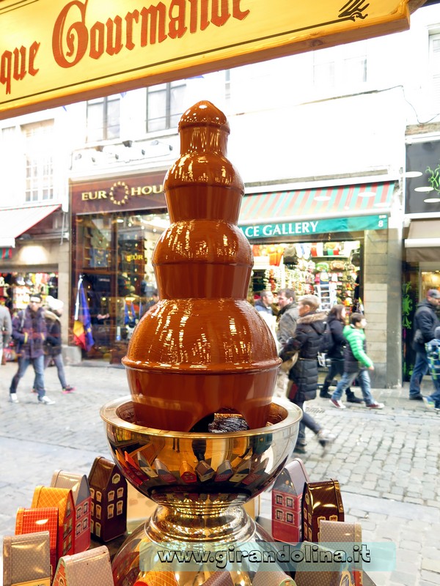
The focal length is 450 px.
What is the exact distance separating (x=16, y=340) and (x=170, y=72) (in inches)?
208

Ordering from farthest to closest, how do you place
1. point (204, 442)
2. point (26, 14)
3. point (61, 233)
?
point (61, 233), point (26, 14), point (204, 442)

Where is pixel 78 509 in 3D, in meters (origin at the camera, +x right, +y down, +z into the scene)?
(-0.32, 0.49, 1.01)

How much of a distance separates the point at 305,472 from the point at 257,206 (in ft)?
15.4

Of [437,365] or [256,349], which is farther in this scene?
[437,365]

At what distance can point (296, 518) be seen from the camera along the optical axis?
3.71 ft

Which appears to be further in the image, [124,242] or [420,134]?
[124,242]

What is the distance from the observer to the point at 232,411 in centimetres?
86

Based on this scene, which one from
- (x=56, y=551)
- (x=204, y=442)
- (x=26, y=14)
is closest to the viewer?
(x=204, y=442)

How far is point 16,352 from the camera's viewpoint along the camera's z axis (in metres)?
5.94

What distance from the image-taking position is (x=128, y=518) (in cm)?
129

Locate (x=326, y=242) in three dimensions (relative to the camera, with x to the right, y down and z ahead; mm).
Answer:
(1419, -668, 5953)

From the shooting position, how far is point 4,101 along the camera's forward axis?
5.76 ft

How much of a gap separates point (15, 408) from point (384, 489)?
448 cm

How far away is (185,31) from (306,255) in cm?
485

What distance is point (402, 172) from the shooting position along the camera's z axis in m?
4.74

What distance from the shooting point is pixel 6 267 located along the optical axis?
5.68 meters

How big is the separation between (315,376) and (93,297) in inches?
122

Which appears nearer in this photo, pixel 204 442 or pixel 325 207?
pixel 204 442

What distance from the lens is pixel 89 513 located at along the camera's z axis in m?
1.07

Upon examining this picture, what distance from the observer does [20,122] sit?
502 cm

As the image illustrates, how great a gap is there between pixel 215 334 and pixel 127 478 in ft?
1.09

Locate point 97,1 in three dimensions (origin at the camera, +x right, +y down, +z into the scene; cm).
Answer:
(-42, -100, 153)
